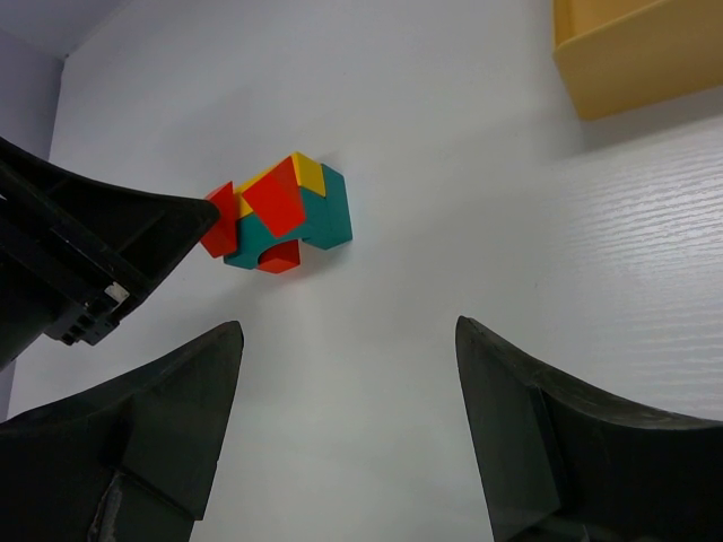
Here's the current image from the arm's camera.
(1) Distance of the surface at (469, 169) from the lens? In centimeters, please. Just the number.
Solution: 26.5
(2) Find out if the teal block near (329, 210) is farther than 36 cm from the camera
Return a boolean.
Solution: false
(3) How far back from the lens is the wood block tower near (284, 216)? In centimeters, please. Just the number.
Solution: 26.6
